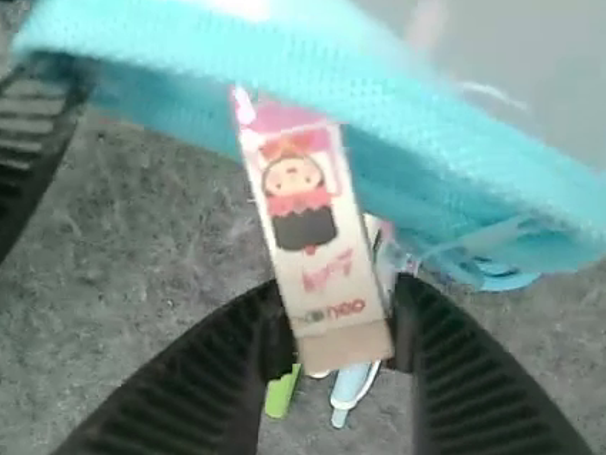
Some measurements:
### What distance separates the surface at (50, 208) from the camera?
10.0 inches

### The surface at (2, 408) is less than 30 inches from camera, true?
yes

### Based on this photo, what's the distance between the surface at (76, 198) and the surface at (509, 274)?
6.5 inches

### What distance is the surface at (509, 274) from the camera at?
9.3 inches

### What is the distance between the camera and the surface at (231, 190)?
9.6 inches

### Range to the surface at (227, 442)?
3.5 inches

